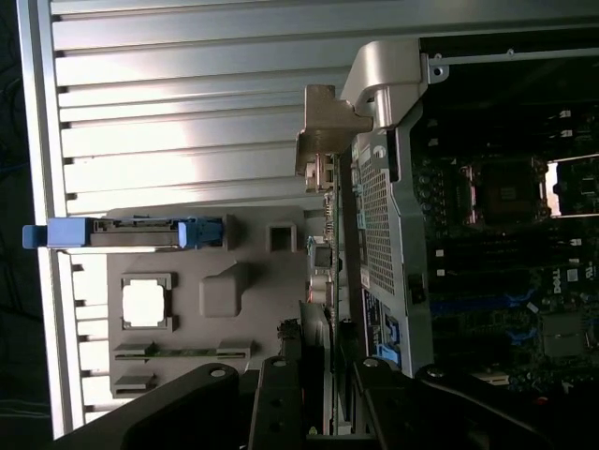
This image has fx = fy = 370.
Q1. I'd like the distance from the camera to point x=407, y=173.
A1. ~261 millimetres.

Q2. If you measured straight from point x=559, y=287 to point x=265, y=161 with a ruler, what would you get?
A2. ~352 millimetres.

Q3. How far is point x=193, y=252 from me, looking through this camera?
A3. ~407 millimetres.

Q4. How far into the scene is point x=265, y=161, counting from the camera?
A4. ~413 millimetres.

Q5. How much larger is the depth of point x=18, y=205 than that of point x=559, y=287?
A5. ~823 millimetres.

